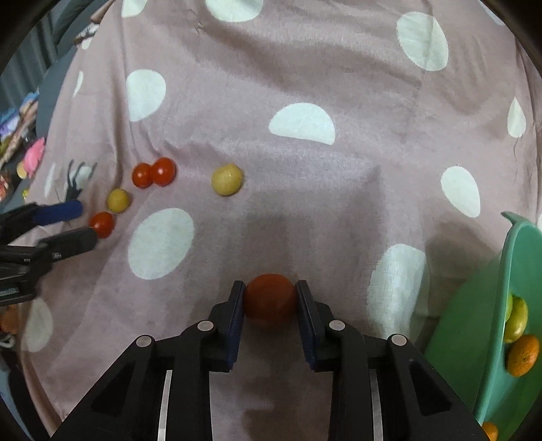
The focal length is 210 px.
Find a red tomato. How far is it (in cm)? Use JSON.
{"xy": [269, 299], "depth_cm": 10.2}
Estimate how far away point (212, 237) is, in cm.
15.9
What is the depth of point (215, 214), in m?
0.171
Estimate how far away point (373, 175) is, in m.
0.141
